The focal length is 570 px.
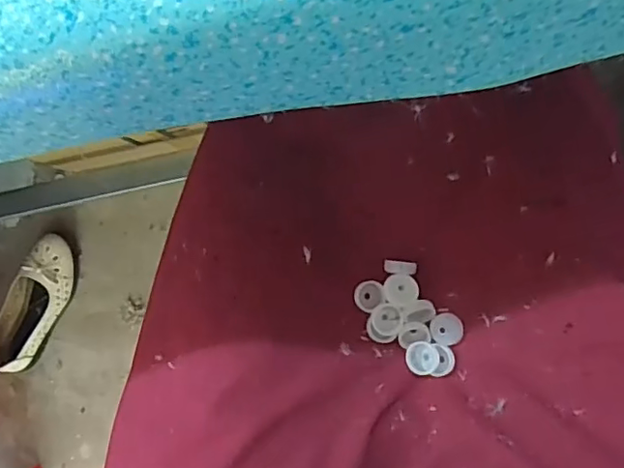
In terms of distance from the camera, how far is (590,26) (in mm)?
137

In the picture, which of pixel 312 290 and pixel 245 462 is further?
pixel 312 290

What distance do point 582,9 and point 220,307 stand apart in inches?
8.13

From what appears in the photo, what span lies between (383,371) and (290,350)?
0.165 feet

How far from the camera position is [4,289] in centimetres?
93.5

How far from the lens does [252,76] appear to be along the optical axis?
0.14 metres

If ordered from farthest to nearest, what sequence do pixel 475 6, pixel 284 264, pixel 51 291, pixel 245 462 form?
pixel 51 291 → pixel 284 264 → pixel 245 462 → pixel 475 6

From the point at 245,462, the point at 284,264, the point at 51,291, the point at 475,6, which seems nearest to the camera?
the point at 475,6

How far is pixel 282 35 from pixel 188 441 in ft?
0.68

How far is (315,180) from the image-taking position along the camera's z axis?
0.30m

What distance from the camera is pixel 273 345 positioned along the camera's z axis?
28.7 cm

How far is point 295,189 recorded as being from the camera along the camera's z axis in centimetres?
30.3

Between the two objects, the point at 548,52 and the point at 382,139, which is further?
the point at 382,139

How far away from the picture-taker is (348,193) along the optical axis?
30.5 centimetres

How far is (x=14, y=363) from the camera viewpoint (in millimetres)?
886

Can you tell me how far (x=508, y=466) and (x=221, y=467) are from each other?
0.13m

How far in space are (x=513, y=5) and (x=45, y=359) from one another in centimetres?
98.2

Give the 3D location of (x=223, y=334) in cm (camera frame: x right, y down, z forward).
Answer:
(-4.4, 5.0, 28.2)

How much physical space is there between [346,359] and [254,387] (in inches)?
2.00

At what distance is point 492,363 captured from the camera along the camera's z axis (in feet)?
0.92

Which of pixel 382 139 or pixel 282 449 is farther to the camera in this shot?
pixel 382 139

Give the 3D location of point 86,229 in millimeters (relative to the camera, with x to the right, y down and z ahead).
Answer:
(-380, -7, 931)

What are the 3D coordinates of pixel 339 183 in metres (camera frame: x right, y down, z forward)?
(0.014, -0.027, 0.305)
